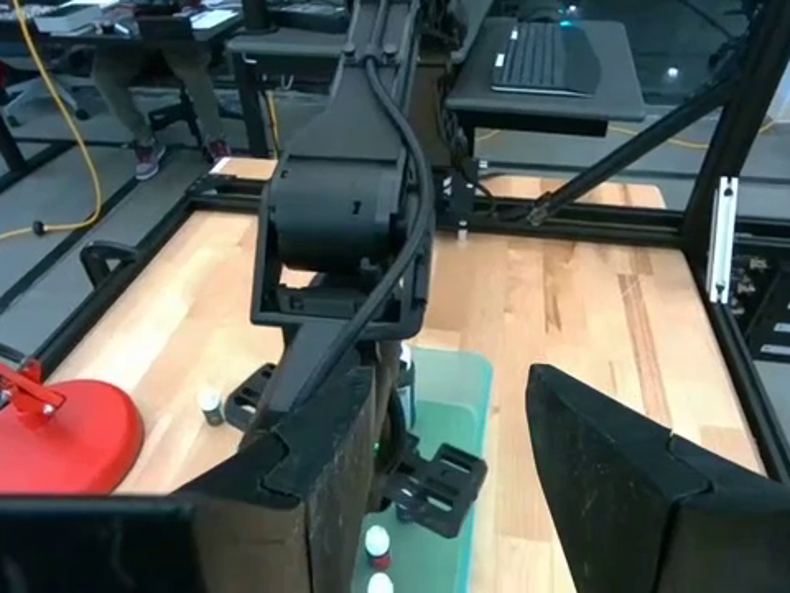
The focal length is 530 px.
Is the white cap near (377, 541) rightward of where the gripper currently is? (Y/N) N
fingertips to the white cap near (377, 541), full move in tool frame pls left: 30 millimetres; down: 244 millimetres; forward: 212 millimetres
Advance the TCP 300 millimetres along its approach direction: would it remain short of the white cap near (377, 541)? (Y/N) N
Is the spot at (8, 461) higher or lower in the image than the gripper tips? lower
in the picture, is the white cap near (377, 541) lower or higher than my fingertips lower
